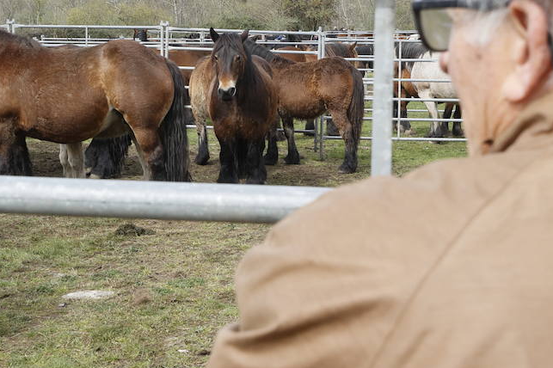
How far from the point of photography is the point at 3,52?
9704 millimetres

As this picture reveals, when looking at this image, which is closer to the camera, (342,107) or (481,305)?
(481,305)

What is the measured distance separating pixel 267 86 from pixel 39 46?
9.74 feet

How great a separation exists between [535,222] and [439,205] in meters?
0.09

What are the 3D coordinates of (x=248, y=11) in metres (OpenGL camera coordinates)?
(-1.35, 8.49, -43.08)

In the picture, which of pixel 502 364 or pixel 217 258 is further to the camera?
pixel 217 258

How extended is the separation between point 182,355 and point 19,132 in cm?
552

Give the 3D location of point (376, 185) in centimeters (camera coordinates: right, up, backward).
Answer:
(11, 0, -92)

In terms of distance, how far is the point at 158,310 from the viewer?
19.6ft

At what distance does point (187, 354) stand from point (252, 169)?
6.76 metres

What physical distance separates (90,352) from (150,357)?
1.18 ft

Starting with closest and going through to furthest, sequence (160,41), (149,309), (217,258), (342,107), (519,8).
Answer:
(519,8) < (149,309) < (217,258) < (342,107) < (160,41)

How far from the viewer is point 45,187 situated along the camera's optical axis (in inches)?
55.9

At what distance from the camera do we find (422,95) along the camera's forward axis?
51.2ft

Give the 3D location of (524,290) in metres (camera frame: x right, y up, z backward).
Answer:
(0.22, -0.09, -0.76)

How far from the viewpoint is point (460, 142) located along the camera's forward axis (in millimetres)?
15059

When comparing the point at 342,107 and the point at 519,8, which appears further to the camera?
the point at 342,107

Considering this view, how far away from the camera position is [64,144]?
10.4 metres

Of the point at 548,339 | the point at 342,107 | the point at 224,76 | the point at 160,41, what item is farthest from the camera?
the point at 160,41

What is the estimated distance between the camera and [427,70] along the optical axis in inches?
604

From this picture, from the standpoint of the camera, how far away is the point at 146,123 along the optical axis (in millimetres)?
9592

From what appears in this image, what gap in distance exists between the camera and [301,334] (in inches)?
33.5
